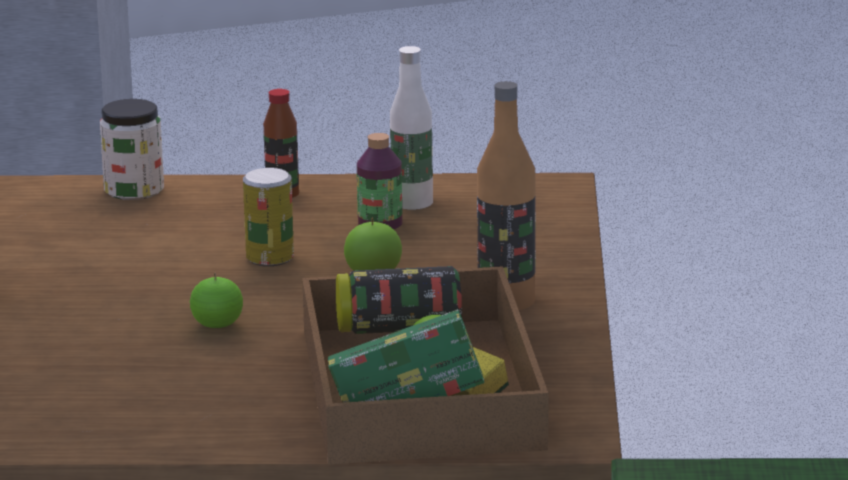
closest to cam between the jar at (x=395, y=297) and the bottle at (x=281, y=137)?
The jar.
What is the distance between the camera and the box at (x=409, y=363)? Round it.
Roughly 3.2 meters.
Can you tell how far pixel (x=60, y=470) is from the camera? Round it.
Roughly 3.2 meters.
